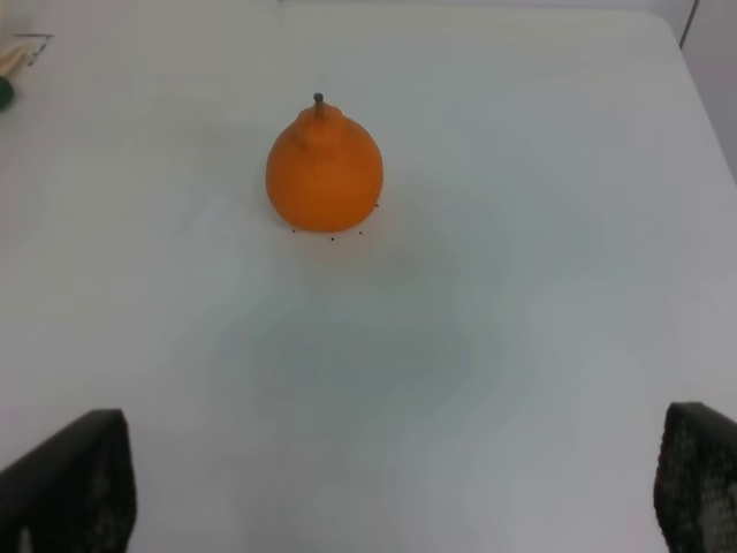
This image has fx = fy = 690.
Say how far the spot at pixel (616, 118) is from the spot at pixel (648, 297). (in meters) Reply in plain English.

The spot at pixel (648, 297) lies at a distance from the spot at pixel (616, 118) of about 0.191 meters.

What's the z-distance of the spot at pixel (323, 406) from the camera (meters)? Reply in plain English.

From where the picture was taken, the spot at pixel (323, 406) is about 0.410 meters away.

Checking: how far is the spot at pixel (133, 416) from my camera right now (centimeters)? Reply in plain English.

The spot at pixel (133, 416) is at a depth of 40.7 centimeters.

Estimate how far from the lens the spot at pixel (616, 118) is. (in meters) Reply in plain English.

In this image, the depth of the spot at pixel (616, 118) is roughly 0.579 meters.

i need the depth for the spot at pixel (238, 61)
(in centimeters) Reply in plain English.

In camera coordinates, the spot at pixel (238, 61) has a depth of 64.1 centimeters.

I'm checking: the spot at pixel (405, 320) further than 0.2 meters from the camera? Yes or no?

Yes

